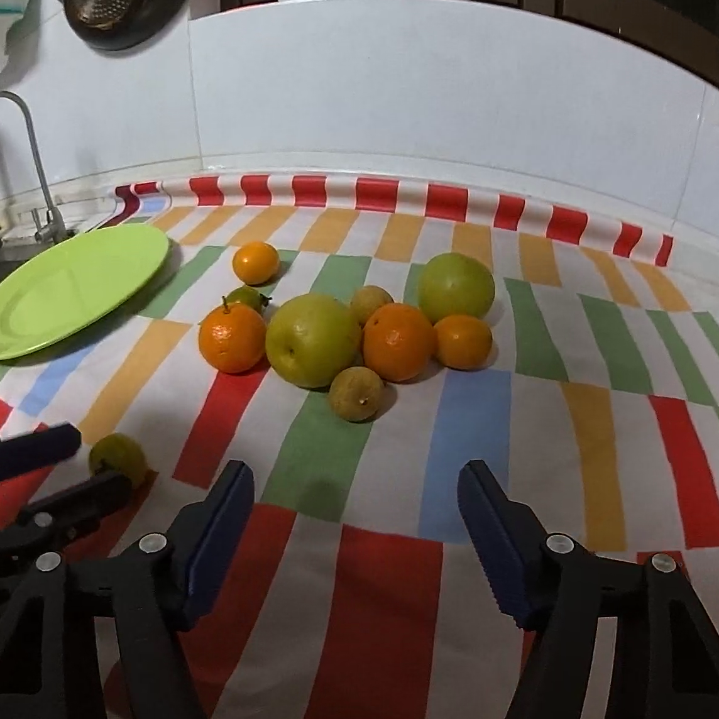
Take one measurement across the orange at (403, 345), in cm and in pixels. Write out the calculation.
True size ≈ 3.8 cm
Edge pixels: (366, 323), (428, 360)
Size in the image = √((428 - 366)² + (360 - 323)²) = 72 px
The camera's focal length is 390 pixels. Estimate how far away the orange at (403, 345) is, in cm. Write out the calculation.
Distance = focal length × true size / size in the image = 390 × 3.8 / 72 = 20.6 cm
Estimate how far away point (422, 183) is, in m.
0.369
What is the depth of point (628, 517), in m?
0.146
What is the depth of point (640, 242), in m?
0.338
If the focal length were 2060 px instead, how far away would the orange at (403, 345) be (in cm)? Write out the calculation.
Distance = focal length × true size / size in the image = 2060 × 3.8 / 72 = 108.7 cm
